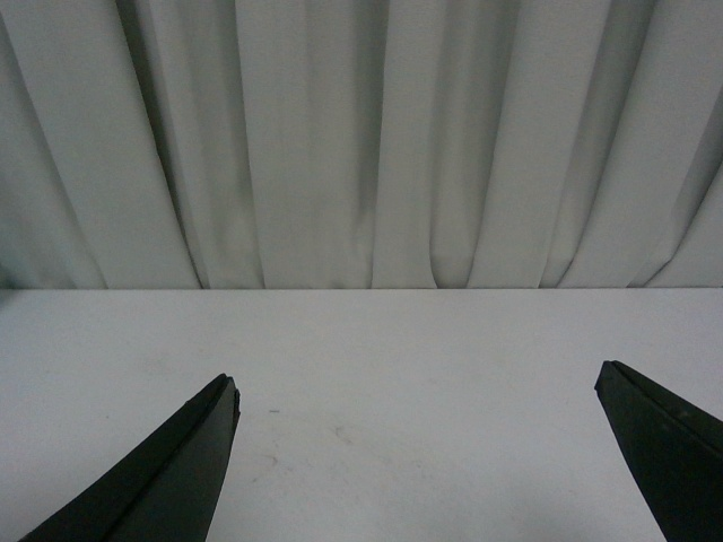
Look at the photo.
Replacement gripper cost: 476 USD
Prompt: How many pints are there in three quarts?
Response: 6 pints

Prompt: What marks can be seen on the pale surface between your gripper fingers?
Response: Faint smudges and scuffs

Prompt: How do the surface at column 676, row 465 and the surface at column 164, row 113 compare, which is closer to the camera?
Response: surface at column 676, row 465

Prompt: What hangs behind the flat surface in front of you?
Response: A pale grey curtain

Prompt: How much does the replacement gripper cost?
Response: 476 USD

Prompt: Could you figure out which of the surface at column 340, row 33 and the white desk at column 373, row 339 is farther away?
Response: white desk at column 373, row 339

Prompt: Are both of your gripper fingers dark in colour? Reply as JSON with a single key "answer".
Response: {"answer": "yes"}

